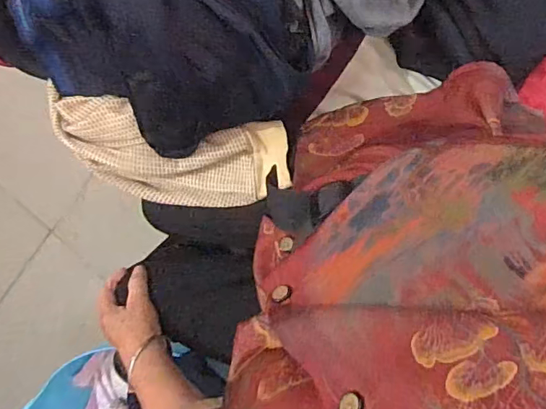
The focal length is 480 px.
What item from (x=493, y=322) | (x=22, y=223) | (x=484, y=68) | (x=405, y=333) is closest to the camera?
(x=493, y=322)

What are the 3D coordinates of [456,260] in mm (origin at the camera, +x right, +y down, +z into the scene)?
(91, 27, 229)

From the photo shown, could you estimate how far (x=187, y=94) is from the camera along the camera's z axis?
494 mm

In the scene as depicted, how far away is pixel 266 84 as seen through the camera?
1.547 feet

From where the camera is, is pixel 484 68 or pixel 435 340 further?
pixel 484 68

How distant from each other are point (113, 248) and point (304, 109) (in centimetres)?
103.9

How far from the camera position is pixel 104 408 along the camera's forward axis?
1.084 metres

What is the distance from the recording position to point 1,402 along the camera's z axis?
1525 millimetres

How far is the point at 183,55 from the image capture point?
17.91 inches

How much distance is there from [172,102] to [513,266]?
1.258 feet

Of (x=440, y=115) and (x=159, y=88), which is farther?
(x=159, y=88)

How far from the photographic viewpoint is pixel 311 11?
0.439 metres

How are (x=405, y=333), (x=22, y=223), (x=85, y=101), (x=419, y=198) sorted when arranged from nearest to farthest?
(x=405, y=333), (x=419, y=198), (x=85, y=101), (x=22, y=223)

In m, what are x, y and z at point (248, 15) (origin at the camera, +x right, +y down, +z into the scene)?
(-0.022, -0.176, 0.427)

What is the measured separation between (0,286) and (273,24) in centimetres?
127.4

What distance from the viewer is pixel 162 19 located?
0.428 metres

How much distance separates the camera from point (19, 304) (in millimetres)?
1457

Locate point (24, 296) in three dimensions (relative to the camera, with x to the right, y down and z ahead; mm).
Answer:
(-638, 221, 1449)

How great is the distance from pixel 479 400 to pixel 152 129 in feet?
1.448

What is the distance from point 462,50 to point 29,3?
443mm

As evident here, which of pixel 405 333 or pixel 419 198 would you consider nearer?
pixel 405 333

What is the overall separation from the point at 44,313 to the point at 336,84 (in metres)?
1.201

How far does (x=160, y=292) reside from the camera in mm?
682
